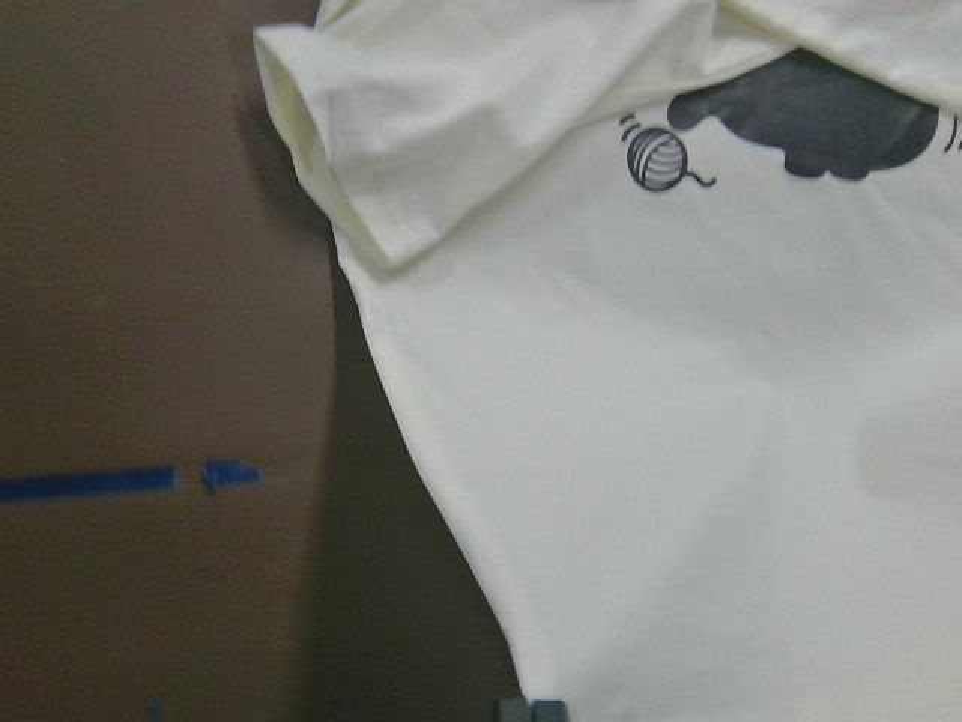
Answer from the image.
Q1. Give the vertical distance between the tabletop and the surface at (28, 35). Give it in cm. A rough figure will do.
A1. 0 centimeters

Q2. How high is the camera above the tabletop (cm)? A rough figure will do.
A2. 32 centimeters

